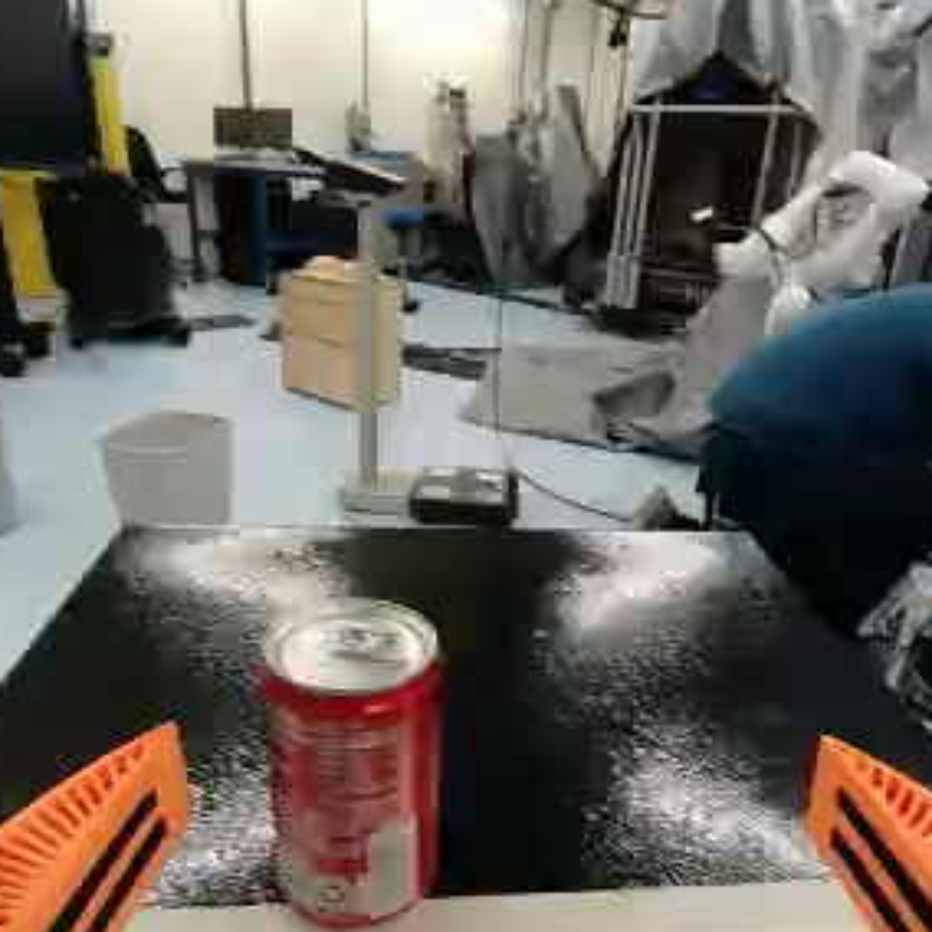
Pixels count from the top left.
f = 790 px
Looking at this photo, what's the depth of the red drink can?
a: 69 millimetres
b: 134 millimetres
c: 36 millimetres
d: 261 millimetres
d
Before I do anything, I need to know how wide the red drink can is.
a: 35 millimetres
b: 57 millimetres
b
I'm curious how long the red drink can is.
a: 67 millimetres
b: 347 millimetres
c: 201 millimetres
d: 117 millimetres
d
